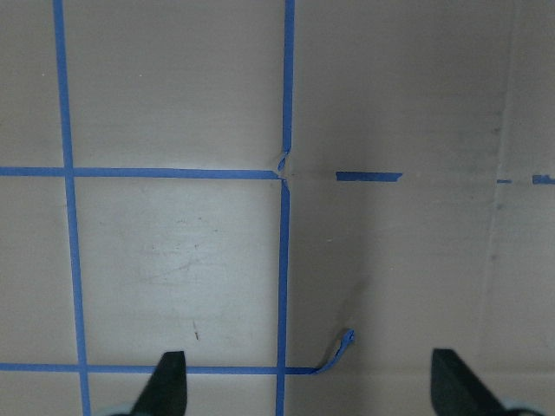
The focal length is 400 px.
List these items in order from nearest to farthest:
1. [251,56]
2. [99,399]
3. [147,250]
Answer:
[251,56] → [147,250] → [99,399]

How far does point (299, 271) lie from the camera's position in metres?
0.471

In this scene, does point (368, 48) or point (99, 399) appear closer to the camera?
point (368, 48)

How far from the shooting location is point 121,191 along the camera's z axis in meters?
0.452

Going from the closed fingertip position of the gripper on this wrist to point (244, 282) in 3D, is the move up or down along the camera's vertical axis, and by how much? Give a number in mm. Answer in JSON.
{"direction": "down", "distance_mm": 29}

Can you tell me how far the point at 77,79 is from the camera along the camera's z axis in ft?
1.409

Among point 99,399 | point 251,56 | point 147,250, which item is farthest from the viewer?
point 99,399

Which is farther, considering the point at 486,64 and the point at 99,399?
the point at 99,399

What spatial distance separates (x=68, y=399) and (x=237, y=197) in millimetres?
334

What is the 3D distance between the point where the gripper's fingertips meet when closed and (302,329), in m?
0.336

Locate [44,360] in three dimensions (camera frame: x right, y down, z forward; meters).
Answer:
(-0.289, 0.188, 0.488)

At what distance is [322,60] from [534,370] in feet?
1.504

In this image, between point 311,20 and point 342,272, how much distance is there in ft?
0.922

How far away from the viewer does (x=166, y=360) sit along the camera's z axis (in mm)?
135

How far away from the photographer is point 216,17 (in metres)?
0.420

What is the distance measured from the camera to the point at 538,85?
0.437 meters

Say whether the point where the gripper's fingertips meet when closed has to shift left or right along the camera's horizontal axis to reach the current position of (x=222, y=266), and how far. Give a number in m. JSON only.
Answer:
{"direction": "left", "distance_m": 0.081}

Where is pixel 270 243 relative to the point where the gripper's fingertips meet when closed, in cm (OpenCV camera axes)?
(-2.5, -1.7, 30.4)

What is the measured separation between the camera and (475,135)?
1.463 feet

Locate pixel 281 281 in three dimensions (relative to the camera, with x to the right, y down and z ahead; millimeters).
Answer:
(0, 87, 473)

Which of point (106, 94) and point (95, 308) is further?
point (95, 308)

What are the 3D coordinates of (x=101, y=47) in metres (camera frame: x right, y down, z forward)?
(-0.190, -0.170, 0.424)

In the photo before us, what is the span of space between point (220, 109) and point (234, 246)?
15.5 cm

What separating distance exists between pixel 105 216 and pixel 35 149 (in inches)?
4.10

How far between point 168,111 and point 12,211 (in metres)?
0.214

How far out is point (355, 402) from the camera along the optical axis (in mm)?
503

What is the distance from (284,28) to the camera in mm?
423
